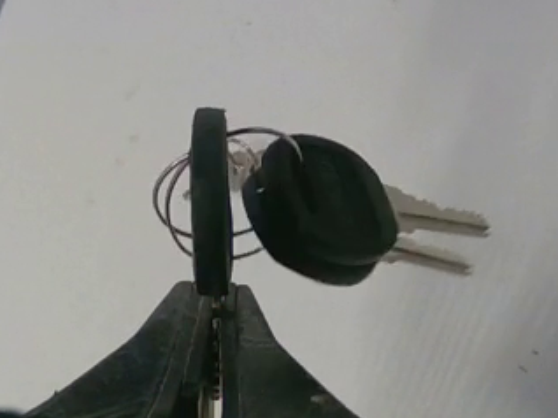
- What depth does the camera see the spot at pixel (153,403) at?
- Roughly 81 millimetres.
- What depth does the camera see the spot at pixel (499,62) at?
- Roughly 241 millimetres.
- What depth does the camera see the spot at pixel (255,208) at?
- Roughly 124 millimetres.
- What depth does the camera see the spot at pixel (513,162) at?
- Roughly 228 millimetres.
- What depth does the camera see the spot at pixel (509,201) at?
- Roughly 225 millimetres.
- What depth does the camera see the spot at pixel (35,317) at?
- Roughly 402 millimetres.
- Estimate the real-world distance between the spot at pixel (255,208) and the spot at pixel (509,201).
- ~128 millimetres
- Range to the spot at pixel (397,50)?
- Depth: 272 millimetres.
